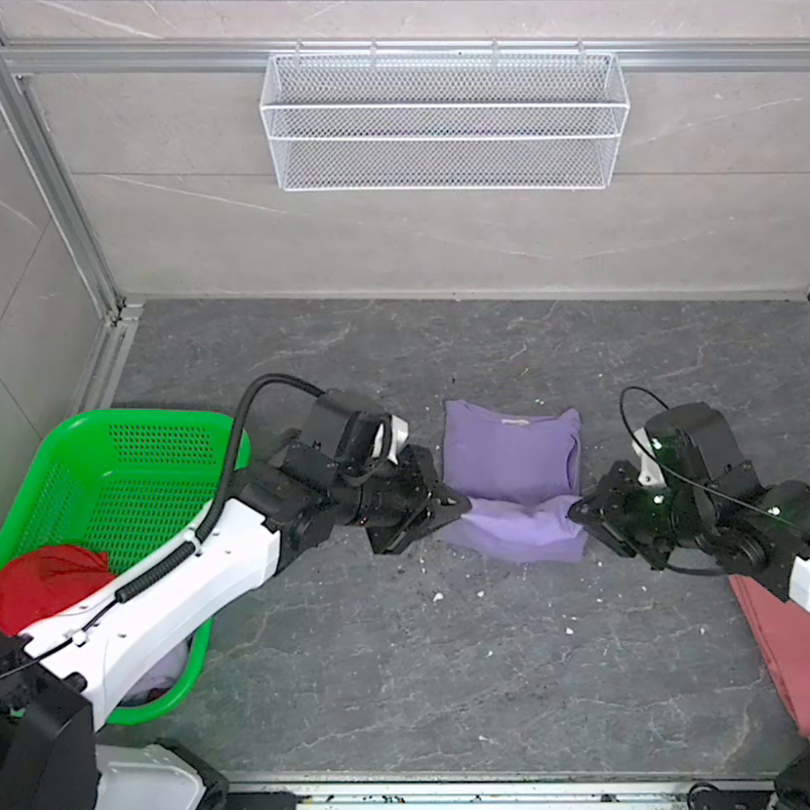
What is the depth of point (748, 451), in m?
1.048
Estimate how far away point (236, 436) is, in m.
0.631
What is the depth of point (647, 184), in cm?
109.5
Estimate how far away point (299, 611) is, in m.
0.904
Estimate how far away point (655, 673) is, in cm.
85.5
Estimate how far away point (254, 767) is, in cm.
79.3
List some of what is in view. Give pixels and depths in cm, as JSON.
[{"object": "white wire mesh shelf", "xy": [576, 123], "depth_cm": 90.3}]
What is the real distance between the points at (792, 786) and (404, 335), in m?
0.760
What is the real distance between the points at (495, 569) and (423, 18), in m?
0.684
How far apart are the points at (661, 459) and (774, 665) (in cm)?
35.4
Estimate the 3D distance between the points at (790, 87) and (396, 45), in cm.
51.9
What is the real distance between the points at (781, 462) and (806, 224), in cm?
38.4
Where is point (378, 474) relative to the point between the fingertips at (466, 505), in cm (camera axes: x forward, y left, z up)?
-8.7, 8.6, 4.7
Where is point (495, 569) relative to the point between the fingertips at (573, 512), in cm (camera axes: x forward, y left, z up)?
12.2, 7.4, -9.6
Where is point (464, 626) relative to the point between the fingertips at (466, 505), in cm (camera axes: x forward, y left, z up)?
9.5, -0.3, -16.2
